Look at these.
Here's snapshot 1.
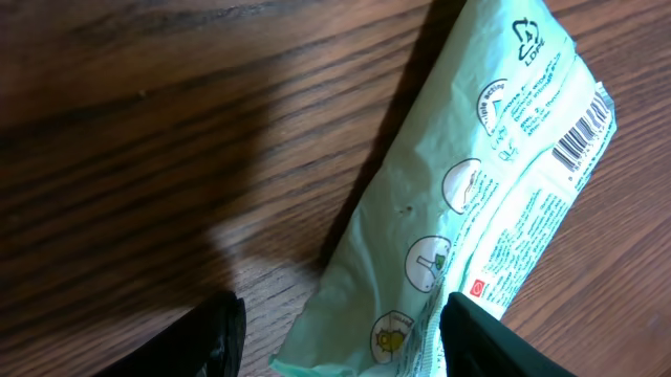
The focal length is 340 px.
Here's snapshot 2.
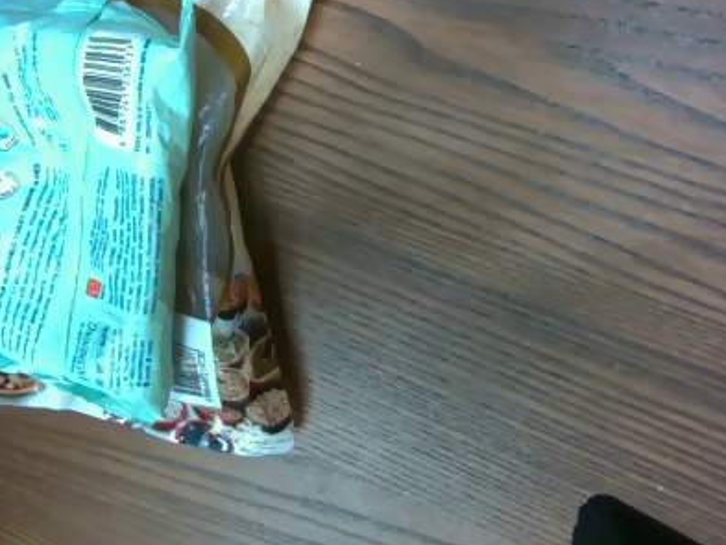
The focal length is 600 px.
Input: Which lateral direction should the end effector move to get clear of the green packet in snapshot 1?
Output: Left.
